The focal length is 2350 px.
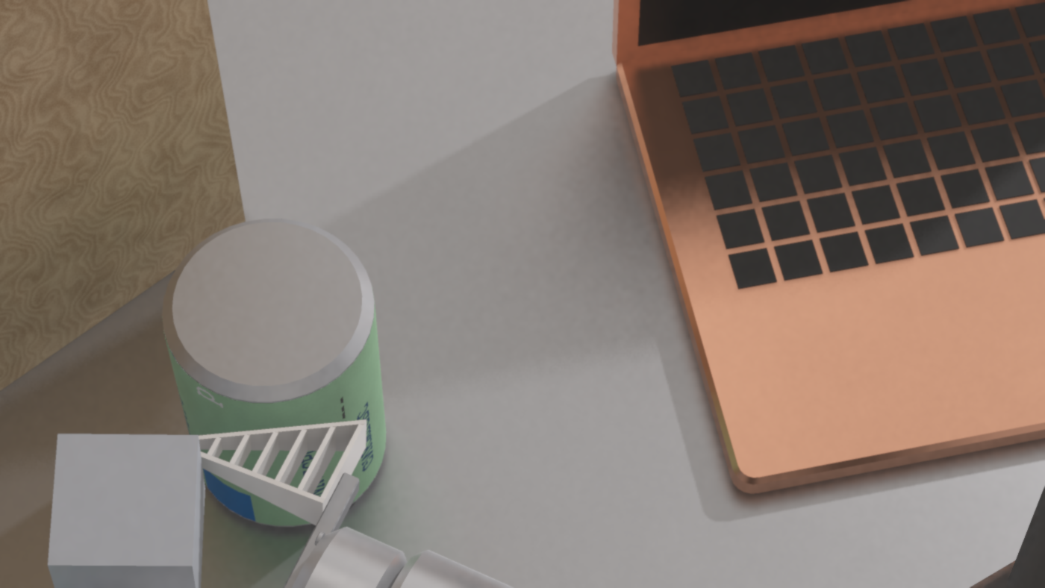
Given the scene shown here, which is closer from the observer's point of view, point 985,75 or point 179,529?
point 179,529

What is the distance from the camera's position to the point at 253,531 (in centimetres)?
89.3

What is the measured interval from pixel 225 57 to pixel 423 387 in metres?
0.182

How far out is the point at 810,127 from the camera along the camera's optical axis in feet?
3.194

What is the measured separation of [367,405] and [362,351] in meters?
0.040

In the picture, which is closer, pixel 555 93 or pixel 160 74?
pixel 160 74

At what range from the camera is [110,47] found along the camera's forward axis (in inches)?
32.06

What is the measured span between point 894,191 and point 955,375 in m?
0.087

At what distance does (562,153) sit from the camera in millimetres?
982

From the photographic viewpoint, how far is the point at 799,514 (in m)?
0.899

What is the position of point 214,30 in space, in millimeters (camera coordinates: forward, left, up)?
(1012, 133, 114)

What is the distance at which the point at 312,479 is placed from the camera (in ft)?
2.552

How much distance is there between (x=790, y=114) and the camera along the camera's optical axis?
3.205 ft

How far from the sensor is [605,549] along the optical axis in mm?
891

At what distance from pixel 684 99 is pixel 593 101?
40mm

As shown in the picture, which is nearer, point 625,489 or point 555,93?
point 625,489

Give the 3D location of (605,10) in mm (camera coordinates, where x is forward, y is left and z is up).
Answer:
(1019, -36, 123)
